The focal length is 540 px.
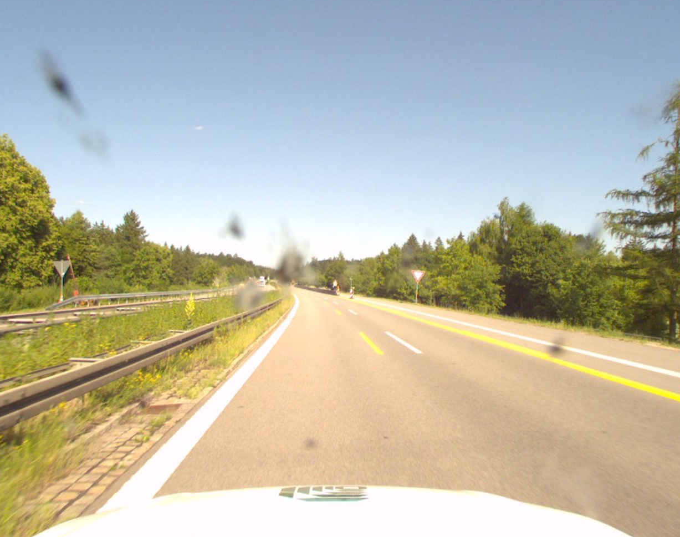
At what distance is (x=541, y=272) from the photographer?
6803 centimetres

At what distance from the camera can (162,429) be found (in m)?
5.71

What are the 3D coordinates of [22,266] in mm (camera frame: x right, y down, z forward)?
(-40616, -121, 66730)

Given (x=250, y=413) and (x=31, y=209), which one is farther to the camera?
(x=31, y=209)

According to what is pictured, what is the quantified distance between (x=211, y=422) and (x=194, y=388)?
1789mm

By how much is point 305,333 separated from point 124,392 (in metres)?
10.9

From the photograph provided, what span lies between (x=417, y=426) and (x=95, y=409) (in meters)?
3.49

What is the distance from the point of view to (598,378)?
8596 mm

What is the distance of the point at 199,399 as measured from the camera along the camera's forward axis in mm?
7128

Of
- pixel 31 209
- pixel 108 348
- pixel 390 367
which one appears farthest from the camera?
pixel 31 209

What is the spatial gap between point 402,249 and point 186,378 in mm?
64481

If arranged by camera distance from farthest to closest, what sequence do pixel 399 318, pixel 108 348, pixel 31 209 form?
pixel 31 209, pixel 399 318, pixel 108 348

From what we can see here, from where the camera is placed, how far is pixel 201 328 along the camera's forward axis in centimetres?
1057

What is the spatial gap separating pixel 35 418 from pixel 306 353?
7.54 m

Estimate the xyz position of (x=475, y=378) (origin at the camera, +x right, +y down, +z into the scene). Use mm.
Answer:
(2121, 1730, 8590)

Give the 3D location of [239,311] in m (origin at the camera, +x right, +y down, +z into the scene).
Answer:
(-3.08, 1.31, 16.13)

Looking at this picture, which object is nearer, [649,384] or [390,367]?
[649,384]

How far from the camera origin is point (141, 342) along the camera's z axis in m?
7.93

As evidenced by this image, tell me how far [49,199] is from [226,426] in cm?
7848

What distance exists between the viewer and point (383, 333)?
56.2ft

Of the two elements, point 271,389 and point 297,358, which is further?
point 297,358

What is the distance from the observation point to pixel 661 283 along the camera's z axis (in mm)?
18330

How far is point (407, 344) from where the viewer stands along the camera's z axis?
44.6 feet
